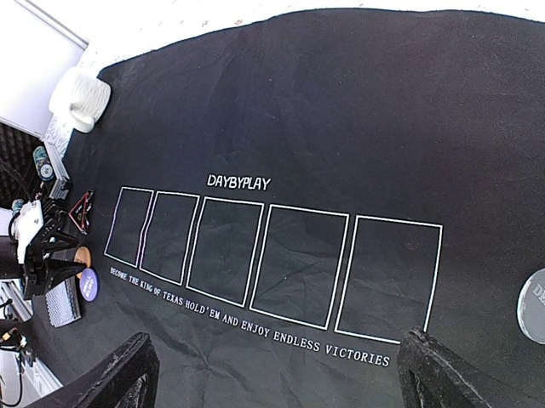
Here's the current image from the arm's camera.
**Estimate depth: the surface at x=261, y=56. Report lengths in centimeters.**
approx. 31.7cm

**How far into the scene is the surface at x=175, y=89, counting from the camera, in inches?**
approx. 14.4in

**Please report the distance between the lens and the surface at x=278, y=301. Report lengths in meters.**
approx. 0.235m

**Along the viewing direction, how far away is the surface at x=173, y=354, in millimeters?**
approx. 262mm

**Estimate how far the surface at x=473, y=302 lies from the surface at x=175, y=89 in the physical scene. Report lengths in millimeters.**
approx. 416mm

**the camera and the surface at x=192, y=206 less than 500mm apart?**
yes

